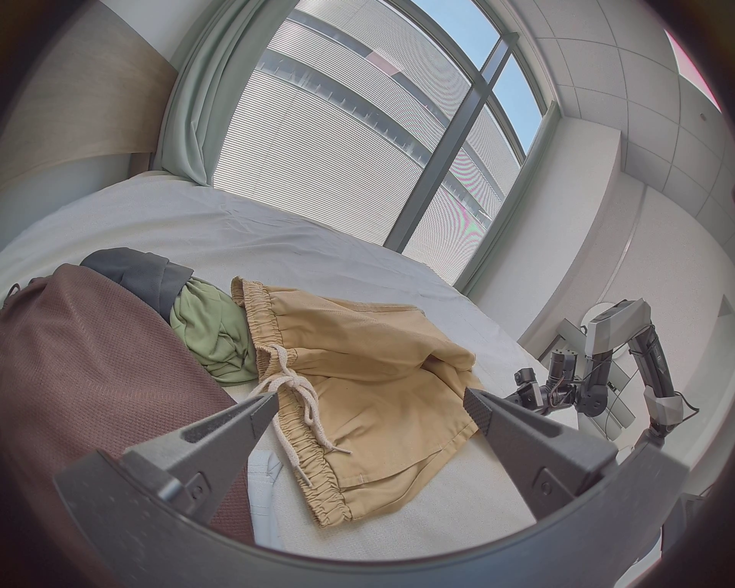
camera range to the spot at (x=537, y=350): 1.9 m.
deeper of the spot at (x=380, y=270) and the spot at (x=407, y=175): The spot at (x=407, y=175).
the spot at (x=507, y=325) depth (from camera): 1.7 m.
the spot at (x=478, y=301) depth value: 2.0 m.
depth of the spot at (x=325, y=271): 0.5 m.
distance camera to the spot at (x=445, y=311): 0.7 m.
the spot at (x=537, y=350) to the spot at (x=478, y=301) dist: 1.1 m.
